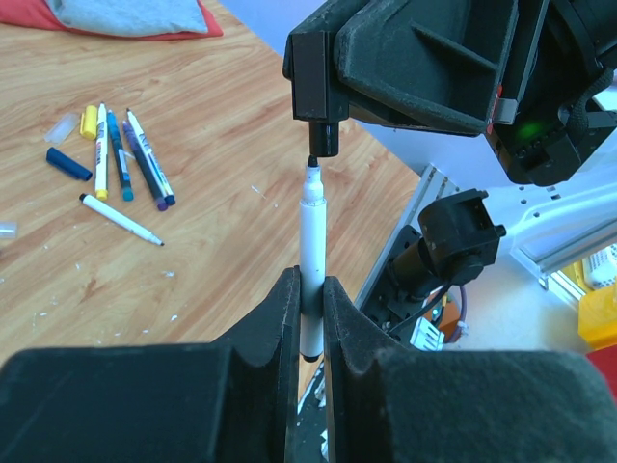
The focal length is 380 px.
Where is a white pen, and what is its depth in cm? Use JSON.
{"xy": [89, 200], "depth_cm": 34.1}
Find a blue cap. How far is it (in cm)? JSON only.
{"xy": [59, 159], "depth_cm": 34.6}
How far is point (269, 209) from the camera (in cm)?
45.7
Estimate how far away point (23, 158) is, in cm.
34.0
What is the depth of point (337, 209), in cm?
51.9
